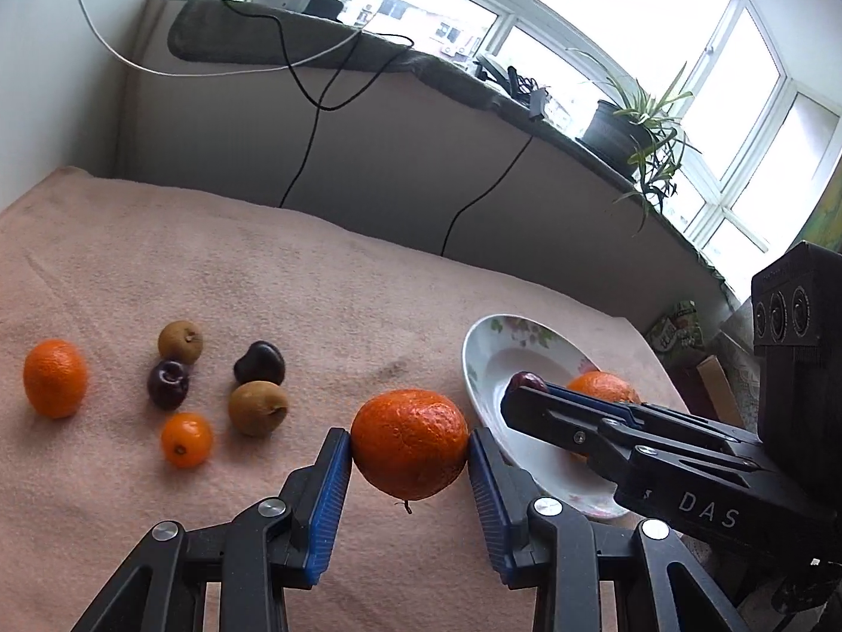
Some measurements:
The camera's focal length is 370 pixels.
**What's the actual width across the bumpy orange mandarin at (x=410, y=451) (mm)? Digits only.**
38

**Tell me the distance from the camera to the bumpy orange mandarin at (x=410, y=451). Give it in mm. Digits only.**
105

